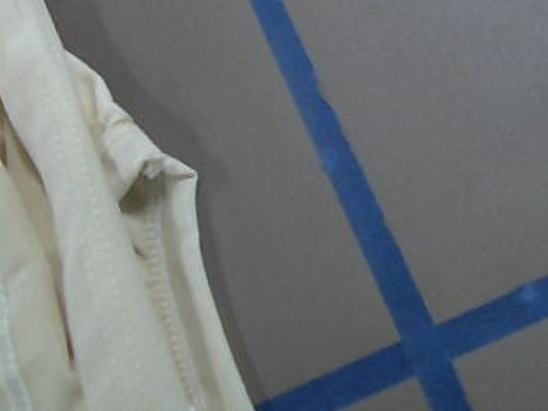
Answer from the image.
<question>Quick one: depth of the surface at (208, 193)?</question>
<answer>254 millimeters</answer>
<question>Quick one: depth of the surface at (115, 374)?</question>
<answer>230 millimeters</answer>
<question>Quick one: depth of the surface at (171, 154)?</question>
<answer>262 millimeters</answer>
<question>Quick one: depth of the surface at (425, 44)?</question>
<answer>246 millimeters</answer>
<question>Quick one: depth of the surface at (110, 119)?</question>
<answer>255 millimeters</answer>
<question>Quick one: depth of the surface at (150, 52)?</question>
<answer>274 millimeters</answer>
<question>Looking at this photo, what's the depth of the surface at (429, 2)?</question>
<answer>250 millimeters</answer>
